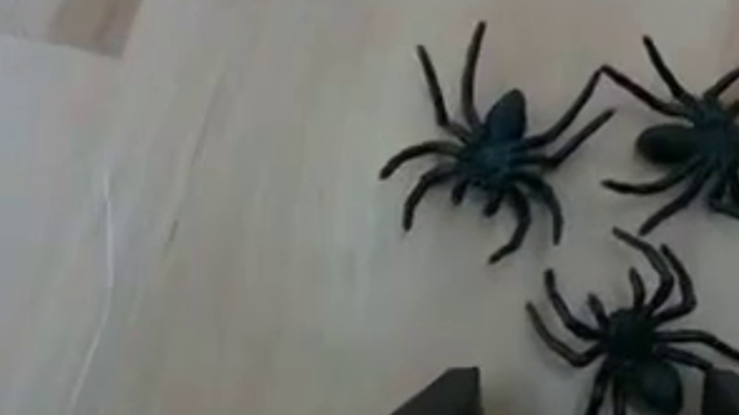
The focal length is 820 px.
Give the 3D distance separating the point at 325,210 and the point at 86,247. (Unit: m) Digits only. Answer: 0.033
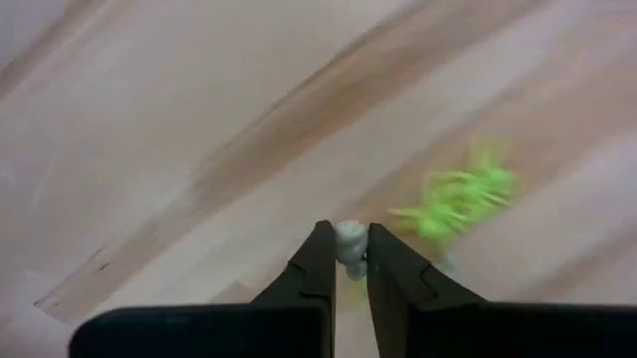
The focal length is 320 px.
Give the 3D distance separating the point at 276,68 and the point at 503,264. (Unit: m) Digits only. Answer: 0.121
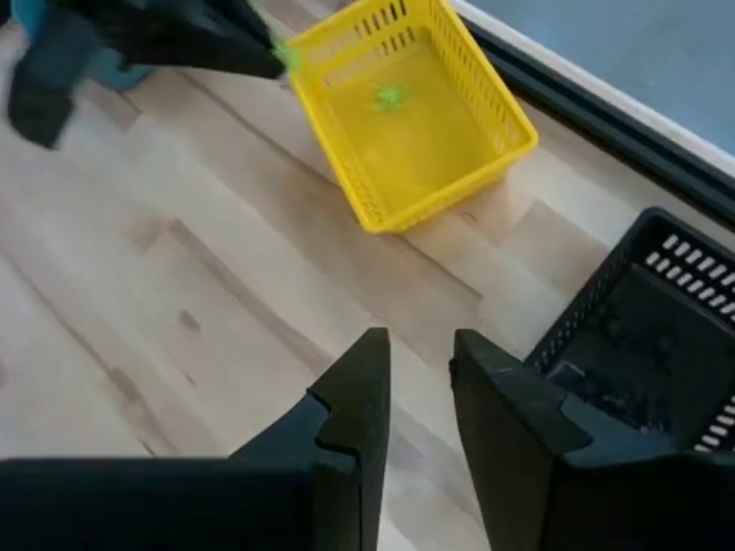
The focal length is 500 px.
Give the 3D distance separating the point at 705,84 and the point at 475,337. (Unit: m) Digits only. Answer: 1.358
